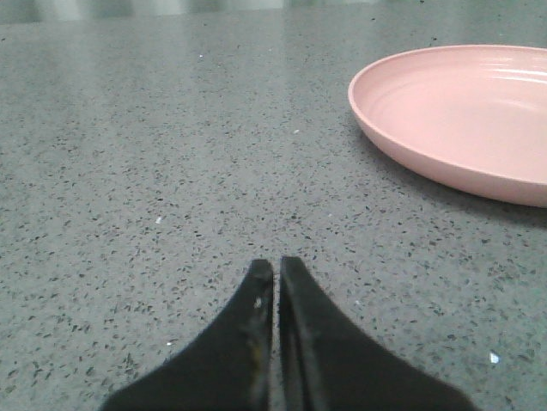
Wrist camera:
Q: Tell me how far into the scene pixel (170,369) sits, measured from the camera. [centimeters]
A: Approximately 6.3cm
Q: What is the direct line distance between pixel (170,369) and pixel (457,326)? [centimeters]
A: Approximately 13.0cm
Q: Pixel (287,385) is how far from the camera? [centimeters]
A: Approximately 10.0cm
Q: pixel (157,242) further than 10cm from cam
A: Yes
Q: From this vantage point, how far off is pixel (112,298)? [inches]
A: Approximately 6.9in
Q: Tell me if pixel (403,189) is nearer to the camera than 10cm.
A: No
